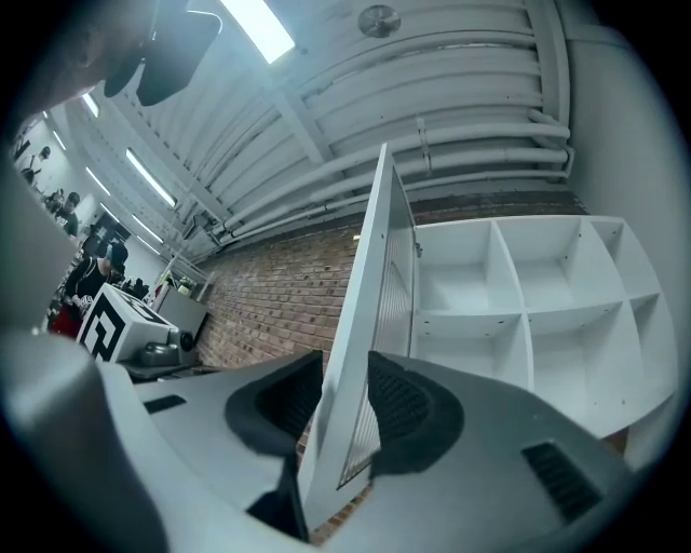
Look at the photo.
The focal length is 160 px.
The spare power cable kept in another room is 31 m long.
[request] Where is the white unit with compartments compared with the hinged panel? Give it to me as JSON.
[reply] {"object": "white unit with compartments", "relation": "next to, on the right of", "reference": "hinged panel"}
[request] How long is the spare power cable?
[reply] 31 m
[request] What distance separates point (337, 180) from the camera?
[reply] Looks like 1.288 metres.
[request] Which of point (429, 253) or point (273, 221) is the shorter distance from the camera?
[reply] It looks like point (429, 253) is nearer.
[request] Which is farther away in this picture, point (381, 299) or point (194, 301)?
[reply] Point (194, 301), it's more distant.
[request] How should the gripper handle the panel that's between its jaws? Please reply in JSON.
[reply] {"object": "pale panel", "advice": "Hold its edge gently but firmly and swing it slowly along the arc of its hinge, without twisting or pulling against the hinge."}
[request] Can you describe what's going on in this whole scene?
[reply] A fisheye view from a gripper shows its two jaws around the edge of a pale panel that is attached to a white unit with open compartments. Behind it are a brick wall, a ceiling with white pipes and strip lights, and a cube with a black-and-white pattern. A few people can be seen in the room at the far left.
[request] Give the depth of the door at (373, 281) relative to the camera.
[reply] Its depth is about 0.148 metres.
